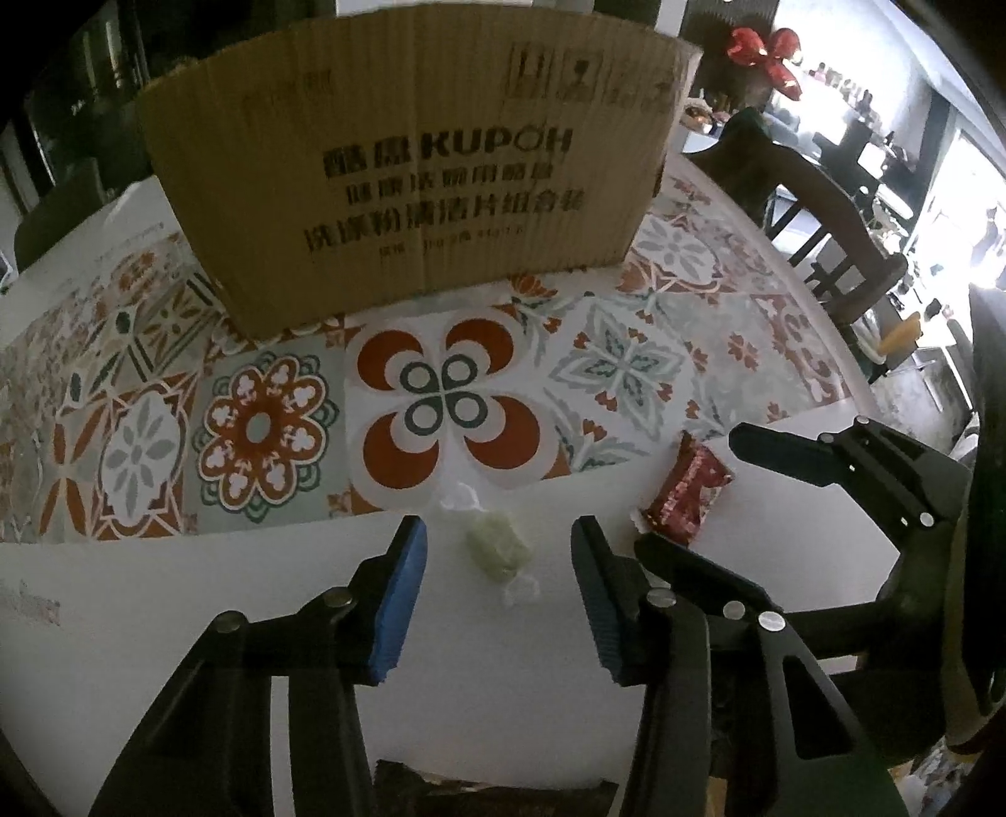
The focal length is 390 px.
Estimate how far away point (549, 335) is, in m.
0.190
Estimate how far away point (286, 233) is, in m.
0.127
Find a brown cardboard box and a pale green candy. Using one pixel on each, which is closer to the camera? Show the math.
Brown cardboard box: at (393, 154), depth ≈ 11.5 cm
Pale green candy: at (497, 548), depth ≈ 14.1 cm
Compare the depths: 11.5 < 14.1
Closer: brown cardboard box
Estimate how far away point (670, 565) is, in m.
0.111
